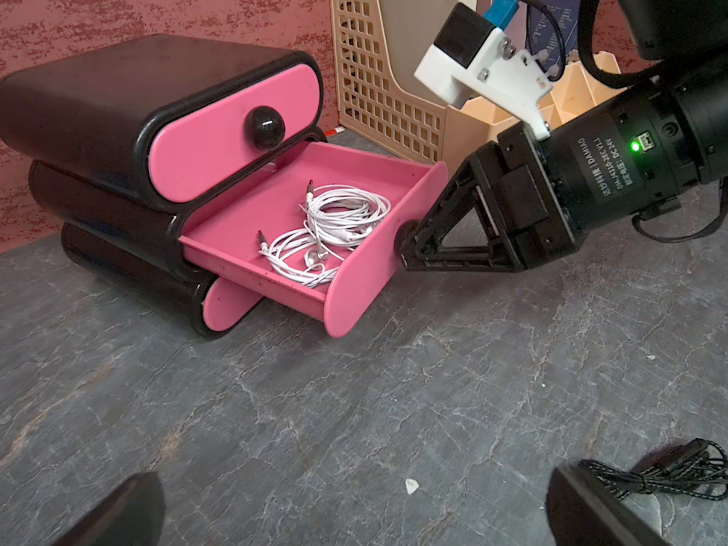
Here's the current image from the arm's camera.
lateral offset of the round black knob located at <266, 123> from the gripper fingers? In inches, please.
left by 2.6
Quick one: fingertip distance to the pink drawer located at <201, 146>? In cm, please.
24.2
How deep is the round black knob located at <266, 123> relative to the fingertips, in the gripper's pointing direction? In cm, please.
24.9
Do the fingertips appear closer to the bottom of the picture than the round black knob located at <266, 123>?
yes
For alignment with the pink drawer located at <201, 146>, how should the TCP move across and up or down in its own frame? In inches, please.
left by 4.1, up by 1.1
